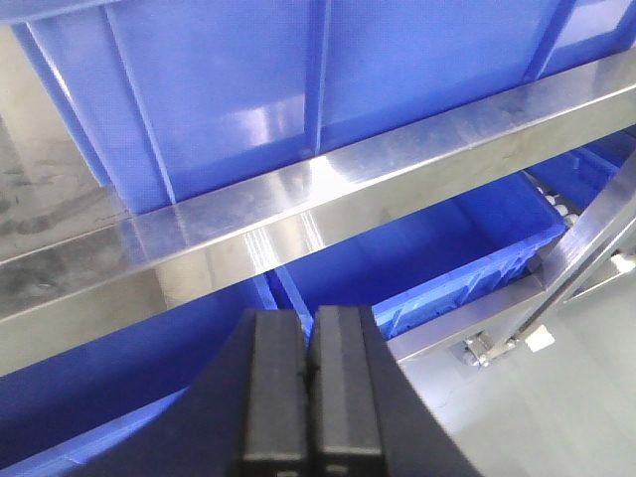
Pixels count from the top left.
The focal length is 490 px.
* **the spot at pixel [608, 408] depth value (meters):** 1.145
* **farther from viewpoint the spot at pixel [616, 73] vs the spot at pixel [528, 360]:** spot at pixel [528, 360]
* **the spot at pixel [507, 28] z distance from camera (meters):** 0.330
